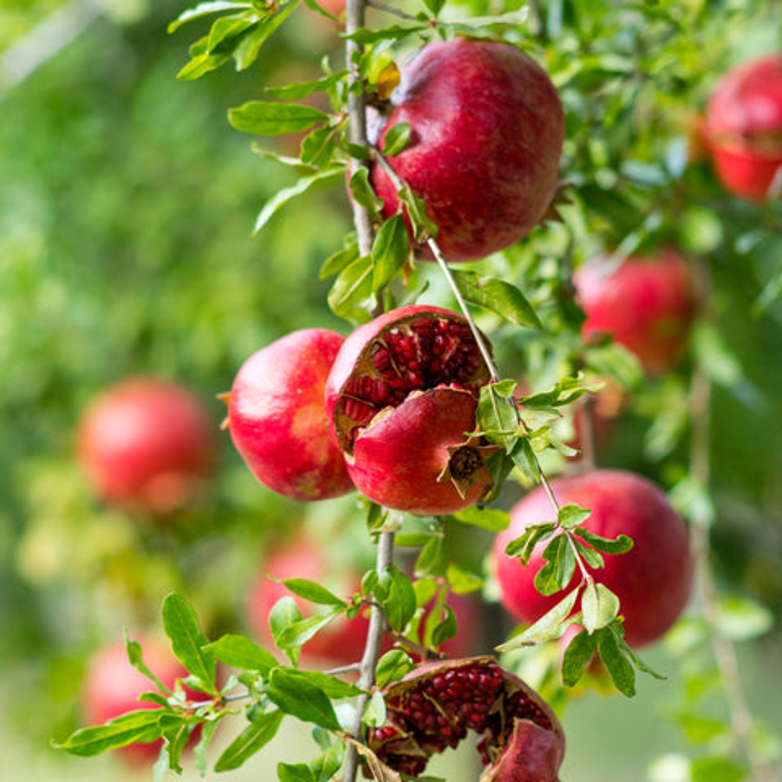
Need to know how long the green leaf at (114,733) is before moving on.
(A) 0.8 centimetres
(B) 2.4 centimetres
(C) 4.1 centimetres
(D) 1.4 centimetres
C

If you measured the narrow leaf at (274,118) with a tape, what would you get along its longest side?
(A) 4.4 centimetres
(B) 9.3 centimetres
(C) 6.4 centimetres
A

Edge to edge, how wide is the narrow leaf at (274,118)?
1.4 centimetres

